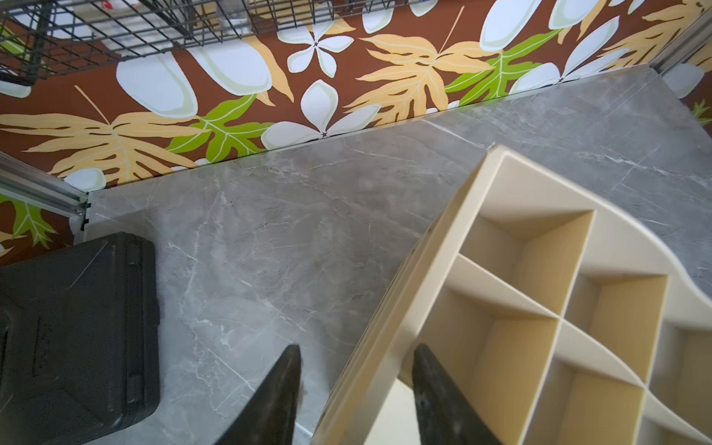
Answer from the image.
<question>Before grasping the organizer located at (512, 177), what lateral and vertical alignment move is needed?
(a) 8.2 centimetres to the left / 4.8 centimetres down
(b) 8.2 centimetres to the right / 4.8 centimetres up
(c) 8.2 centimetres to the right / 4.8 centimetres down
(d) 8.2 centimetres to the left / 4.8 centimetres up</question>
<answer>(b) 8.2 centimetres to the right / 4.8 centimetres up</answer>
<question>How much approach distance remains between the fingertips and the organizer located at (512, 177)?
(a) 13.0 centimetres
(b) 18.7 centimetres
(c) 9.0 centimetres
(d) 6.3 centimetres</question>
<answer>(d) 6.3 centimetres</answer>
